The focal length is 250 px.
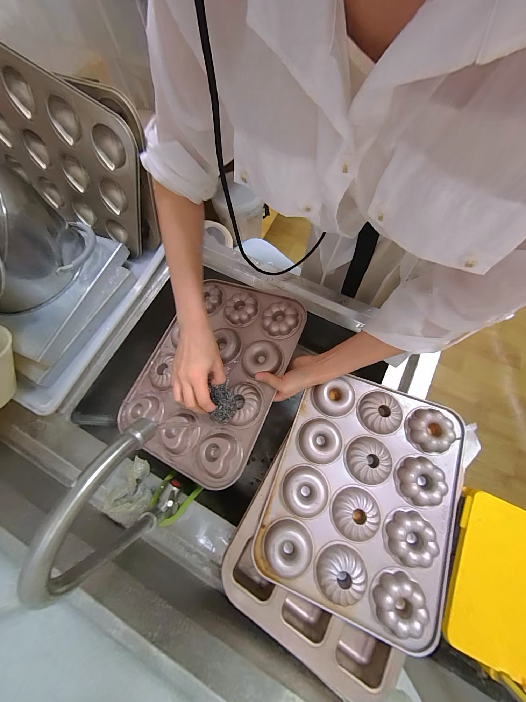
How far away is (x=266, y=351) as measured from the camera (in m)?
0.437

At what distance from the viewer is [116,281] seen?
21.09 inches

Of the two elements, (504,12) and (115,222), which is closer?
(504,12)

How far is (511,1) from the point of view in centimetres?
9.7

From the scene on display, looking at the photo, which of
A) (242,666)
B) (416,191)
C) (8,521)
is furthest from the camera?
(8,521)

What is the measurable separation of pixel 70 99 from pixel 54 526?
574 mm

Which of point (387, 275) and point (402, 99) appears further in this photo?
point (387, 275)

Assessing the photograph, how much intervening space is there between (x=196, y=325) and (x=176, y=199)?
179mm

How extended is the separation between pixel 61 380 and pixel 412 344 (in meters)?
0.623

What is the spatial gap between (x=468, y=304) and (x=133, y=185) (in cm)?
54.3

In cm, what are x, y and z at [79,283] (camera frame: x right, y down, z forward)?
(-37.0, -13.5, 50.7)

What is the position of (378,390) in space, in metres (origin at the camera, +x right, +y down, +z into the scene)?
(0.199, 0.067, 0.431)

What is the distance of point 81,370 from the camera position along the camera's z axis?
49.2cm

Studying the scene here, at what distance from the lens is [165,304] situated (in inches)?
27.45

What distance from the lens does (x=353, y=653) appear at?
35.4 centimetres

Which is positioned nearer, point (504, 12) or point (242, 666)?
point (504, 12)

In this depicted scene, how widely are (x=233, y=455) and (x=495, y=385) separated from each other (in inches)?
58.32

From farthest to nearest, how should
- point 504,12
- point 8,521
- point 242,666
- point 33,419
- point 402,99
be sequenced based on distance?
point 33,419
point 8,521
point 242,666
point 402,99
point 504,12

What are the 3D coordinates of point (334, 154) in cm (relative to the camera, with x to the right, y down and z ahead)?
(6.5, -17.8, 22.8)

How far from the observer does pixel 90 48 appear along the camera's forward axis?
1.880 feet

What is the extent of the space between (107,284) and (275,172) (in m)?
0.439

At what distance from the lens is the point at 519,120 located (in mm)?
133

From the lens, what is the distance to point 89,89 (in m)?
0.380
